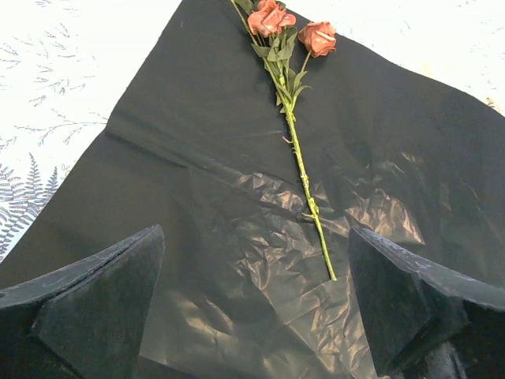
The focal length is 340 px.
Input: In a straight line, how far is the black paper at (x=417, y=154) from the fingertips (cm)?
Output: 38.4
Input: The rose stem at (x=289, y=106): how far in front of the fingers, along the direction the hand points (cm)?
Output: 26.7
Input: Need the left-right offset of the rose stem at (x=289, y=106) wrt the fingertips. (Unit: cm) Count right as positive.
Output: 3.8
